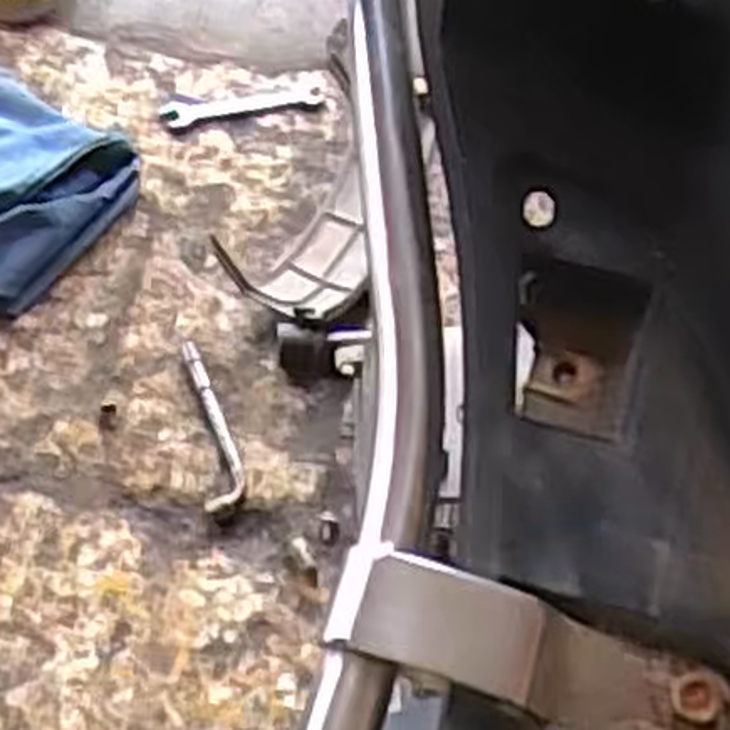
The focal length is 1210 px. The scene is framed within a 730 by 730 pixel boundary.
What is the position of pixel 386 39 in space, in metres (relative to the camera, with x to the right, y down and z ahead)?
(0.006, -0.095, 0.349)

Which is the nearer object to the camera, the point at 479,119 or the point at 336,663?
the point at 336,663

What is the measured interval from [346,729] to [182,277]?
1.698ft

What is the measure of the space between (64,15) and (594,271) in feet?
2.237

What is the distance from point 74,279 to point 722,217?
54.3cm

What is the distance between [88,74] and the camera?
880mm

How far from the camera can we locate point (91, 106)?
87.0 cm

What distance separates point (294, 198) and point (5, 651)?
35.0cm

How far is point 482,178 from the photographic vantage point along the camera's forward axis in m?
0.330

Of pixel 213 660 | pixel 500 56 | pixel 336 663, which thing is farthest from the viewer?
pixel 213 660

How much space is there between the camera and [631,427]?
0.312m

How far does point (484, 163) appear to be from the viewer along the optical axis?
0.330m

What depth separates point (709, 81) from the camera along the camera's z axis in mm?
307

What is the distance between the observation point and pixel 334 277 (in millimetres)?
768

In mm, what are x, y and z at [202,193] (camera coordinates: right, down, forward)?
(-111, -117, 818)

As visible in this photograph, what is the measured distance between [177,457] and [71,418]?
0.071 meters

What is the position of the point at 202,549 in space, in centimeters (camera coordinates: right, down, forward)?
(-9.0, 10.1, 67.1)

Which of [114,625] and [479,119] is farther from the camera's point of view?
[114,625]

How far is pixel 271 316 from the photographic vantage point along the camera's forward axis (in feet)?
2.470

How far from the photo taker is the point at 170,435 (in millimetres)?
708

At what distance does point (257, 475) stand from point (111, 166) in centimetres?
23.7

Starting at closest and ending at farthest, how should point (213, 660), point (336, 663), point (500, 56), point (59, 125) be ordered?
1. point (336, 663)
2. point (500, 56)
3. point (213, 660)
4. point (59, 125)

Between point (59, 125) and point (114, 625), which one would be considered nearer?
point (114, 625)
